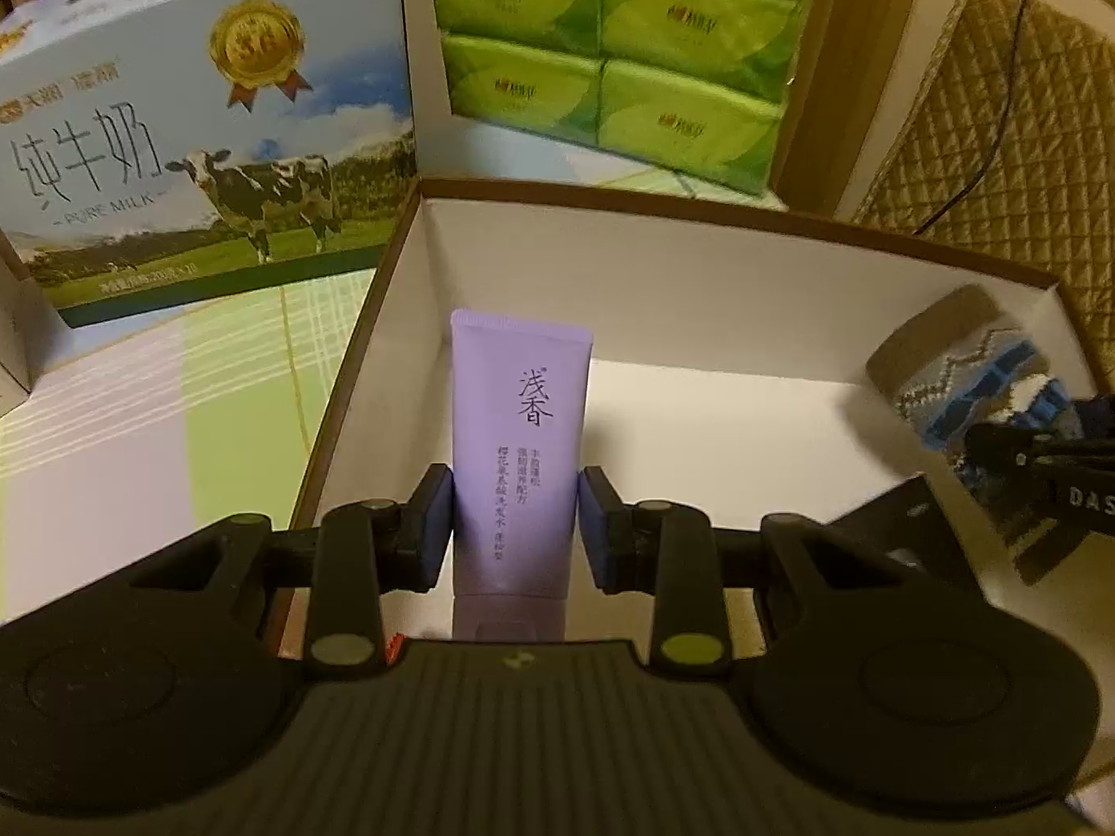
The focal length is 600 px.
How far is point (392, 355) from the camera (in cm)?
23.7
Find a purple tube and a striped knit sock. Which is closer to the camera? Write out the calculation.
Purple tube: at (518, 371), depth ~ 14.6 cm
Striped knit sock: at (959, 364), depth ~ 21.5 cm
Depths: 14.6 < 21.5
Closer to the camera: purple tube
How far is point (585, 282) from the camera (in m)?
0.283
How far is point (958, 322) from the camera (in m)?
0.234
